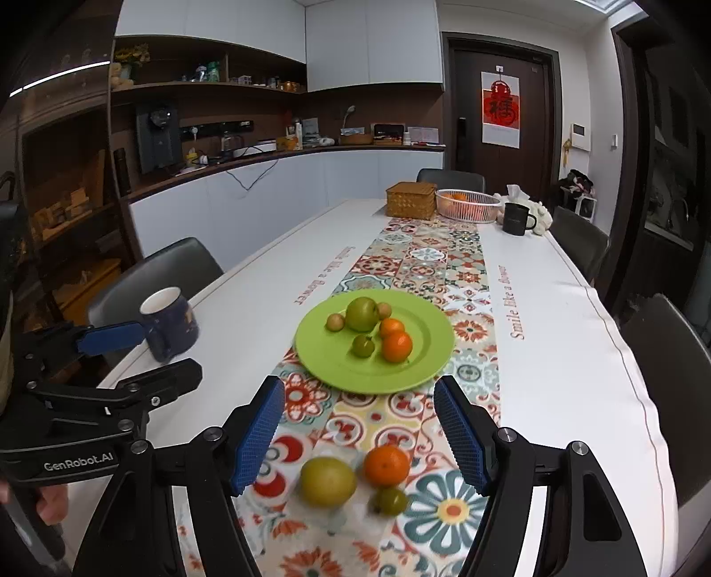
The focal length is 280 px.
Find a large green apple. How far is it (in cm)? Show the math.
Pixel: (362, 314)
Opposite edges: (345, 315), (378, 315)
Size in the image = 378 − 345 = 33 px
Real size ≈ 4.7 cm
Depth = focal length × real size ÷ size in the image = 280 × 4.7 ÷ 33 = 39.9 cm
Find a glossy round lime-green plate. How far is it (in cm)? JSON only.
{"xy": [329, 368], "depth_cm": 32.8}
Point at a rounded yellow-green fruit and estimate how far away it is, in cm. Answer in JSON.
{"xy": [328, 481], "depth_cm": 18.2}
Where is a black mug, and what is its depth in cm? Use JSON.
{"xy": [517, 218], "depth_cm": 75.1}
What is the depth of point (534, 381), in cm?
30.2
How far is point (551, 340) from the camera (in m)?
0.363
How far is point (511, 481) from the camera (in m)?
0.054
